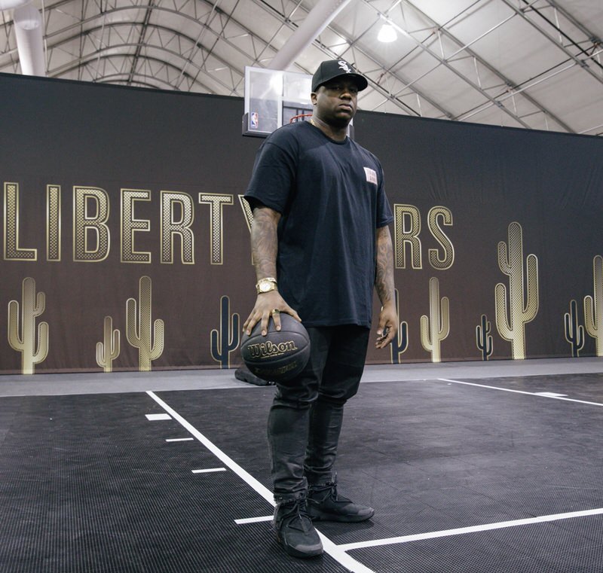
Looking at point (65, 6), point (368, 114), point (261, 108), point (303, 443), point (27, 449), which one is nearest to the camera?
point (303, 443)

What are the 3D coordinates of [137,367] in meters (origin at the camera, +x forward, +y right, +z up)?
(6.05, -1.69, -0.84)

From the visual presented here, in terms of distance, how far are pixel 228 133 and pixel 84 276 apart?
7.15 ft

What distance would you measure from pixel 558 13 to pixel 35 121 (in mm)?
7341

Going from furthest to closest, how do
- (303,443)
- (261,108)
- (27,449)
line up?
(261,108) > (27,449) > (303,443)

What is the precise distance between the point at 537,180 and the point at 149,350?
5.29 m

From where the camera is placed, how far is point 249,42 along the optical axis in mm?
11750

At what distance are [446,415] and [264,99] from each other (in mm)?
3738

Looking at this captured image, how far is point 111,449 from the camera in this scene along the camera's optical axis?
252 centimetres

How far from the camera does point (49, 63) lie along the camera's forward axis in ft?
40.2

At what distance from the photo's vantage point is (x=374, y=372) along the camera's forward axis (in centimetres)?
594

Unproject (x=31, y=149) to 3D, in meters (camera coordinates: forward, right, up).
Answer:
(5.91, -2.72, 1.38)

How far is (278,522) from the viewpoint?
147 cm

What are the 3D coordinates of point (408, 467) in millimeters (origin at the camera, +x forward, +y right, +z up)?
(2223, 406, -686)

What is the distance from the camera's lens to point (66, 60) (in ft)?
41.2

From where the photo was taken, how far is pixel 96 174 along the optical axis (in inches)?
239

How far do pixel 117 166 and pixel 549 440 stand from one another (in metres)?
5.02

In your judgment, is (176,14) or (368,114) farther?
(176,14)

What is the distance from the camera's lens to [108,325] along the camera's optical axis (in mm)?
6012

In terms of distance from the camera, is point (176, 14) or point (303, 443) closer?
point (303, 443)

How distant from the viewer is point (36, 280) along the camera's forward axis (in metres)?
5.82

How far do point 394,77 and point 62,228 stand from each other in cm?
773
